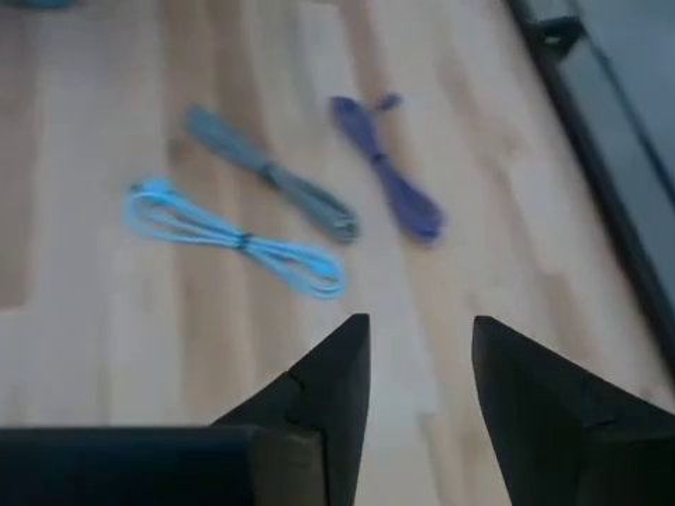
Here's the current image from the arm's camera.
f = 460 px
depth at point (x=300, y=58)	0.45 metres
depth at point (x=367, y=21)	0.49 metres
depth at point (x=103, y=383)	0.30 metres
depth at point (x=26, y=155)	0.35 metres
